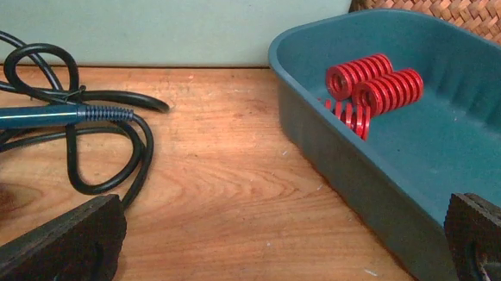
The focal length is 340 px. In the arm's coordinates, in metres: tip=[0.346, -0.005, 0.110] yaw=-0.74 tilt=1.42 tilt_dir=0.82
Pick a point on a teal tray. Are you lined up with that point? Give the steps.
Teal tray: at (476, 135)
Spot straight below the gripper: below the picture
Gap right in the picture ≈ 0.151 m
Gap up in the picture ≈ 0.134 m
Picture right, in the arm's axes = (cos(yaw), sin(yaw)) = (cos(-0.74), sin(-0.74)) = (0.738, -0.674)
Picture up, in the arm's axes = (-sin(yaw), cos(yaw)) = (0.674, 0.738)
Move = gap right × picture right + gap up × picture up = 0.151 × (0.738, -0.674) + 0.134 × (0.674, 0.738) = (0.202, -0.003) m
Goal = tip + move = (0.346, -0.005) + (0.202, -0.003) = (0.548, -0.008) m
Length of the move = √(0.202² + (-0.003)²) = 0.202 m
Lined up (within 0.02 m)? 0.202 ≥ 0.02, so no
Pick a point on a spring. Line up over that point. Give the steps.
Spring: at (341, 77)
Spot straight below the gripper: below the picture
Gap right in the picture ≈ 0.050 m
Gap up in the picture ≈ 0.175 m
Picture right, in the arm's axes = (cos(yaw), sin(yaw)) = (cos(-0.74), sin(-0.74)) = (0.738, -0.674)
Picture up, in the arm's axes = (-sin(yaw), cos(yaw)) = (0.674, 0.738)
Move = gap right × picture right + gap up × picture up = 0.050 × (0.738, -0.674) + 0.175 × (0.674, 0.738) = (0.155, 0.095) m
Goal = tip + move = (0.346, -0.005) + (0.155, 0.095) = (0.501, 0.090) m
Length of the move = √(0.155² + 0.095²) = 0.182 m
Lined up already (within 0.02 m)? 0.182 ≥ 0.02, so no
